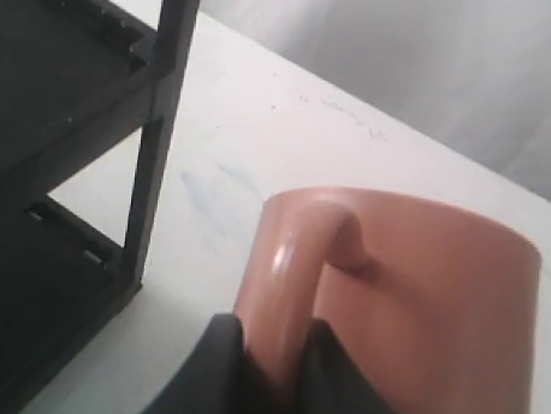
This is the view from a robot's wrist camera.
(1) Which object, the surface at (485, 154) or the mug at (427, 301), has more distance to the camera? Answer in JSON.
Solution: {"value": "surface at (485, 154)"}
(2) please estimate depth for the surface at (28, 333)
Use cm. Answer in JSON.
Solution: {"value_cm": 31.4}
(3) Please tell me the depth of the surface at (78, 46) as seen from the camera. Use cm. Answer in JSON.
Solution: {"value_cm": 23.3}
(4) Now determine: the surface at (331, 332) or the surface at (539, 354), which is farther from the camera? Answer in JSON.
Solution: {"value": "surface at (539, 354)"}
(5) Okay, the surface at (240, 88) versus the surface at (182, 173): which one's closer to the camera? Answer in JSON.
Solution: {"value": "surface at (182, 173)"}
